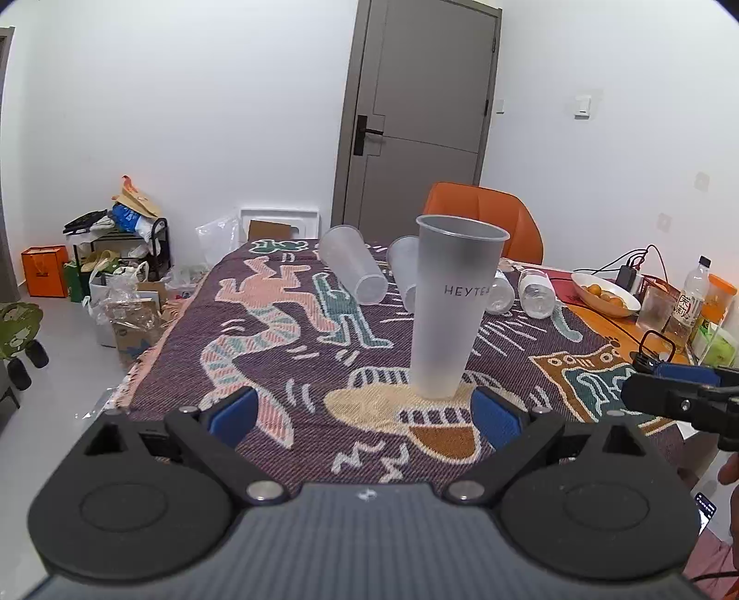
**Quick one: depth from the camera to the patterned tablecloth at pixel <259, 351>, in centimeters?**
about 38.0 cm

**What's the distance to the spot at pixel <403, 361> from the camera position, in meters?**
about 0.399 m

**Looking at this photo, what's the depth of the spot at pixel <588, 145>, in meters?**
about 1.015 m

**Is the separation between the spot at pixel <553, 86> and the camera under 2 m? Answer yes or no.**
yes

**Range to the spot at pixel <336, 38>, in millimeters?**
about 1402 mm

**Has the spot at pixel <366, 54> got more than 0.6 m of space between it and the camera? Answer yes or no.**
yes

